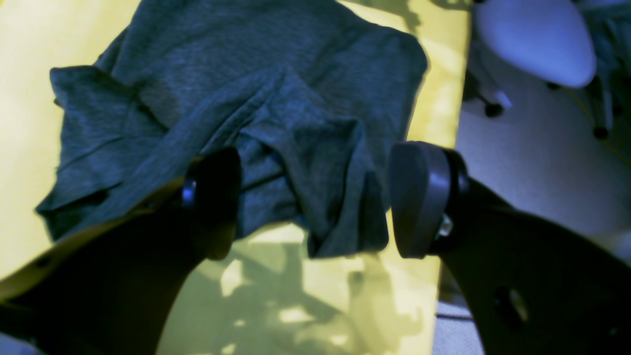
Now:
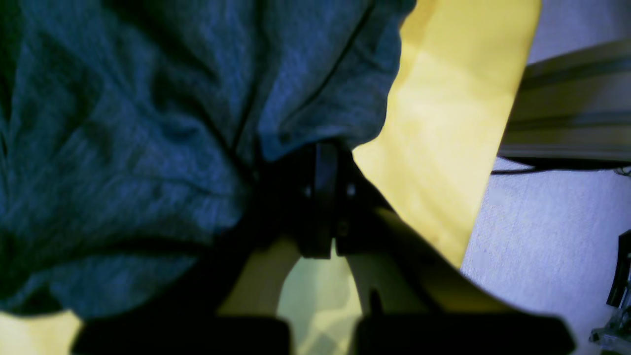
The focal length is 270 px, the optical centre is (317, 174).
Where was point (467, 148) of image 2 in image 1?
[409, 330]
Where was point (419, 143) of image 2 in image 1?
[374, 328]
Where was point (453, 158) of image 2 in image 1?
[400, 338]
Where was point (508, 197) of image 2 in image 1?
hidden
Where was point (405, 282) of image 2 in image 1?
on the gripper
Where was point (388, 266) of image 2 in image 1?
on the gripper
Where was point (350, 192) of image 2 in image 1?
on the gripper
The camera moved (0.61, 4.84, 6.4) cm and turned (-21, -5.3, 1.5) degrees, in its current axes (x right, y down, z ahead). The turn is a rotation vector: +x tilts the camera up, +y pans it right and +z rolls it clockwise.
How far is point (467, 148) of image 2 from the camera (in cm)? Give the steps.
Same point in image 1: (409, 330)
Lens distortion: small
Corrected for the turn = (409, 330) rotated by (21, 5.3, -1.5) degrees = (427, 217)
Shift in y = 217 − 148 = 69 px
Pixels from centre = 217 − 174 = 43 px
Depth = (focal length × move down − pixels from centre × move ahead) / shift = (270 × 4.84 − 43 × 6.4) / 69 = (1306.8 − 275.2) / 69 = 1031.6 / 69 = 15.0 cm
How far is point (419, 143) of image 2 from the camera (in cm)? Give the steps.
Same point in image 1: (374, 328)
Lens distortion: small
Corrected for the turn = (374, 328) rotated by (21, 5.3, -1.5) degrees = (395, 216)
Shift in y = 216 − 143 = 73 px
Pixels from centre = 216 − 174 = 42 px
Depth = (focal length × move down − pixels from centre × move ahead) / shift = (270 × 4.84 − 42 × 6.4) / 73 = (1306.8 − 268.8) / 73 = 1038 / 73 = 14.2 cm
